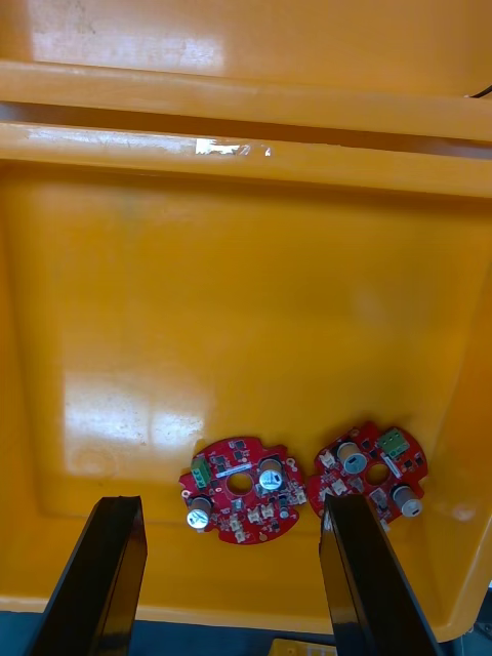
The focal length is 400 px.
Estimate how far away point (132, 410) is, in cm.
28.8
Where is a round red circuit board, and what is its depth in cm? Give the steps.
Pixel: (256, 514)
Edges: (209, 511), (295, 460)
Span in the image = √((295 − 209)² + (511 − 460)²) = 100 px
Actual span ≈ 7.8 cm
Depth = focal length × actual span ÷ span in the image = 400 × 7.8 ÷ 100 = 31.2 cm
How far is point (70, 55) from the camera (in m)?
0.211
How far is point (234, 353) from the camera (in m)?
0.270
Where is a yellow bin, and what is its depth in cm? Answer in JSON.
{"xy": [174, 231], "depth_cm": 24.2}
